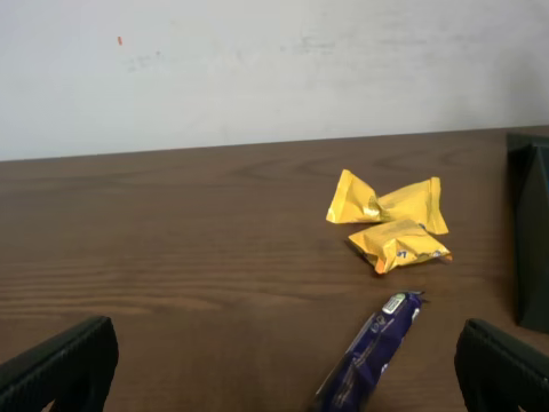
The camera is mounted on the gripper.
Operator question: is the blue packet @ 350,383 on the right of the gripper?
yes
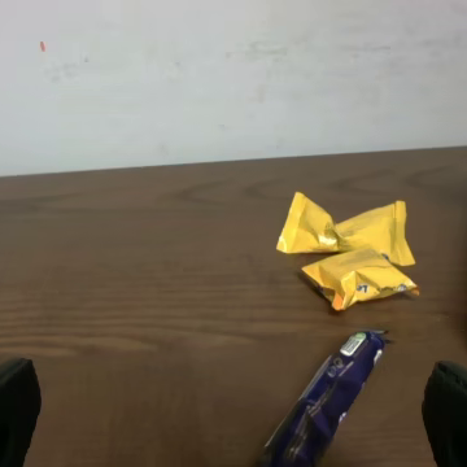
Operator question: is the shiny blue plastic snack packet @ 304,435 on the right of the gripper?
yes
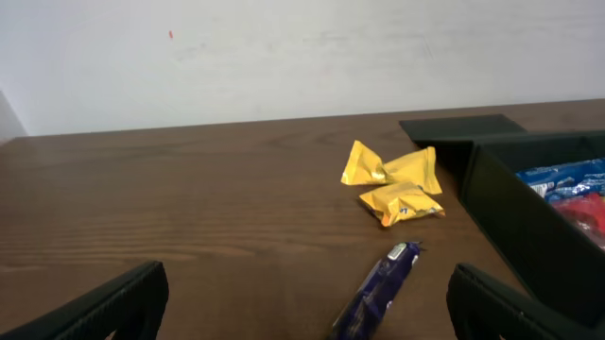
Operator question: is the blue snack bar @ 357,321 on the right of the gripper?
yes
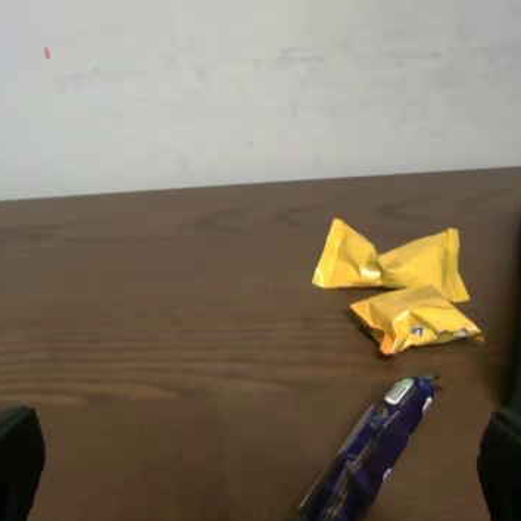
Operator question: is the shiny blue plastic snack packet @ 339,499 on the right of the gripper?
yes
